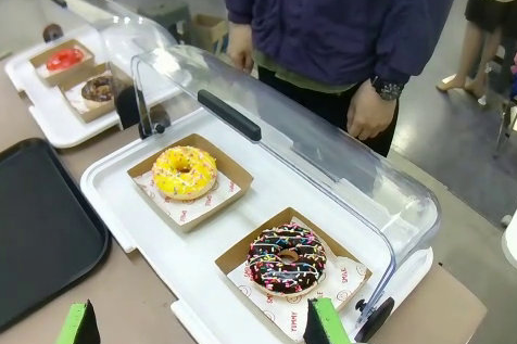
Looking from the camera, should the label 'the multicoloured-sprinkle donut @ <292, 275> is on the right of the yellow donut @ <184, 170>' be rejected?
no
If the aim is to nudge the yellow donut @ <184, 170> so it ends up further from the multicoloured-sprinkle donut @ <292, 275>, should the gripper contact the yellow donut @ <184, 170> on its right or left side from the camera's perspective?
right
In photo terms, if a rope tied to the black tray @ <20, 236> is pulled rightwards, does the black tray @ <20, 236> move toward the centre or away from the centre?
toward the centre
